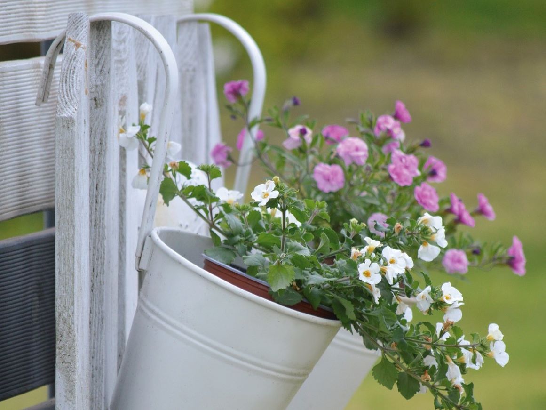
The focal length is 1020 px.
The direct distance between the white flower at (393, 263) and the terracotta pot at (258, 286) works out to 93 millimeters.
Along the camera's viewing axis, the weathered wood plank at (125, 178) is 801 millimeters out.
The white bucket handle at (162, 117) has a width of 96 millimeters.
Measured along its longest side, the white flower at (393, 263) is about 24 millimeters.
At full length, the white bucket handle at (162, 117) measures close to 179 millimeters.
